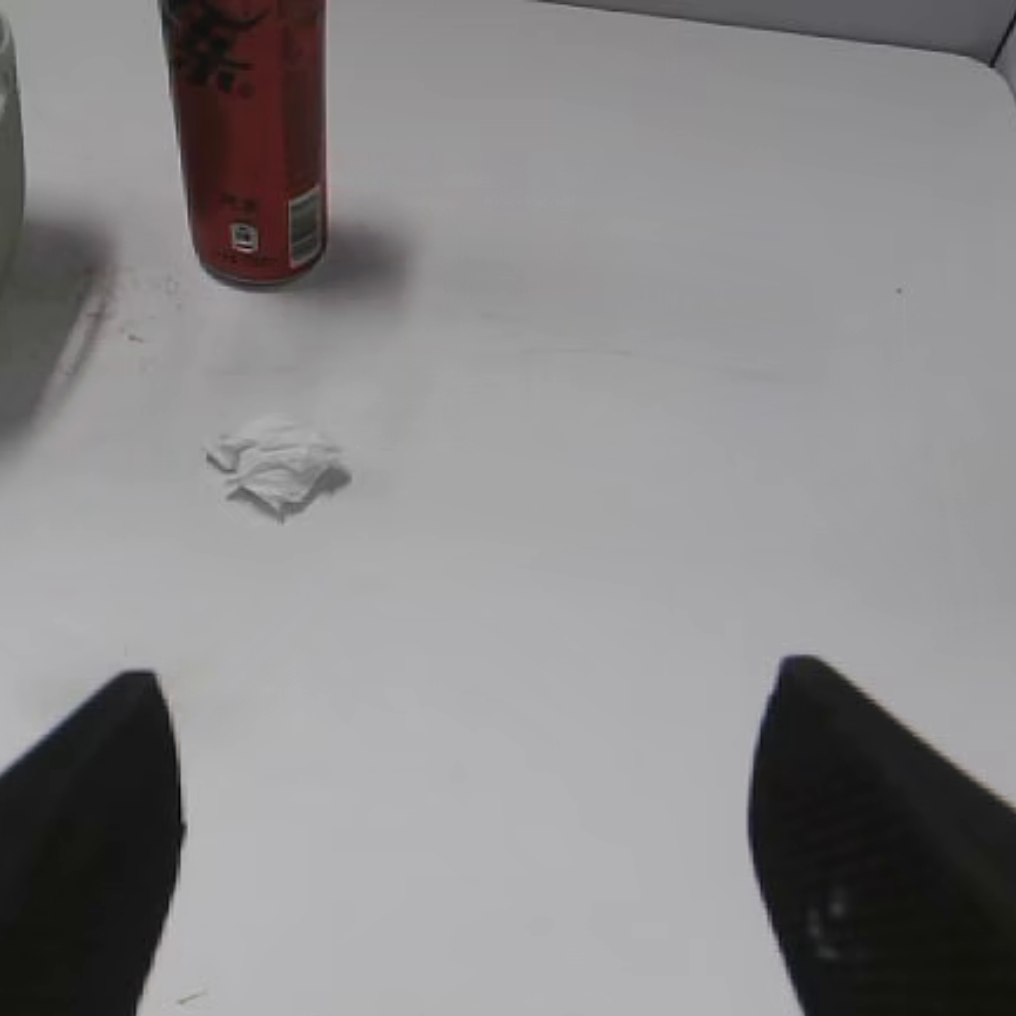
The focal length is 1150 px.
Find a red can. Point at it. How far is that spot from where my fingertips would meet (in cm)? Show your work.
Where the fingertips would meet: pixel (475, 762), depth ≈ 12.1 cm
Red can: pixel (242, 57), depth ≈ 38.9 cm
Forward = object depth - fingertip depth = 38.9 - 12.1 = 26.8 cm
Right of the fingertips ≈ -8.0 cm
Down from the fingertips ≈ -18.1 cm
Distance = √(forward² + right² + down²) = √(26.8² + (-8.0)² + (-18.1)²) = 33.3 cm
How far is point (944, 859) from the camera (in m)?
0.08
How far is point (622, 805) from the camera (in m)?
0.33
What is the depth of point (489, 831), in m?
0.32
